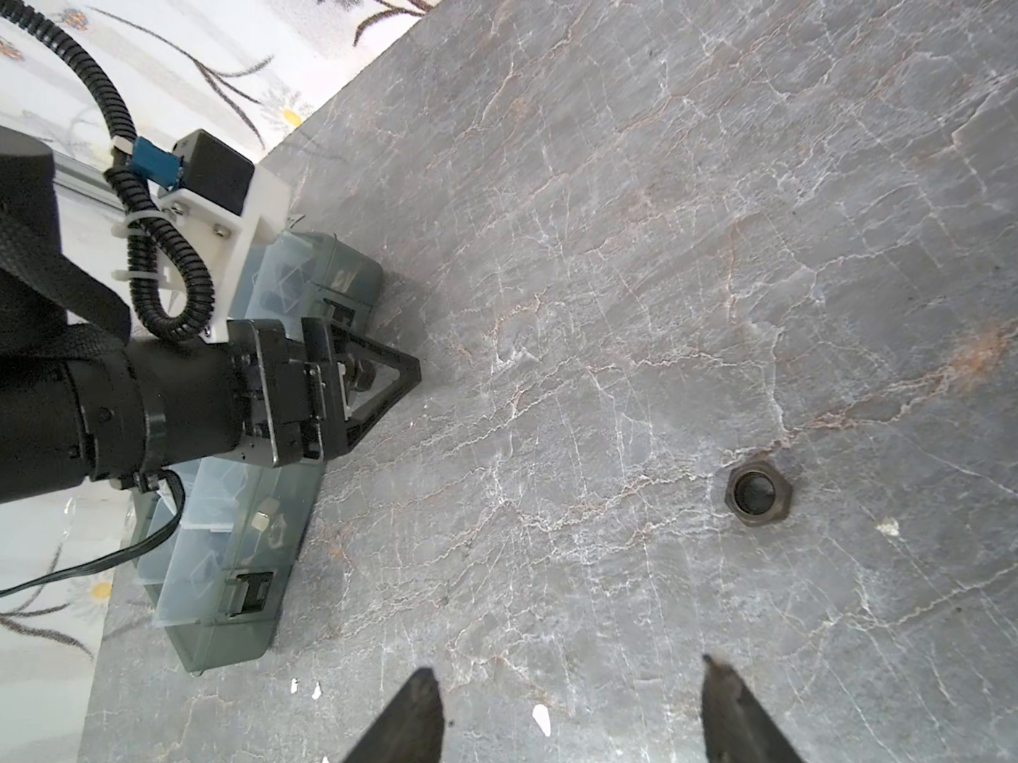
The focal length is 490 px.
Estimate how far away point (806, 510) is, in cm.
17.8
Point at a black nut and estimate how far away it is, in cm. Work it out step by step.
Location: (760, 492)
Opposite edges: (726, 492), (791, 492)
Apparent size = 791 - 726 = 65 px
Physical size ≈ 2.2 cm
Depth = focal length × physical size / apparent size = 490 × 2.2 / 65 = 16.6 cm
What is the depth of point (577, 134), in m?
0.28
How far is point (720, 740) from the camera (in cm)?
8.3
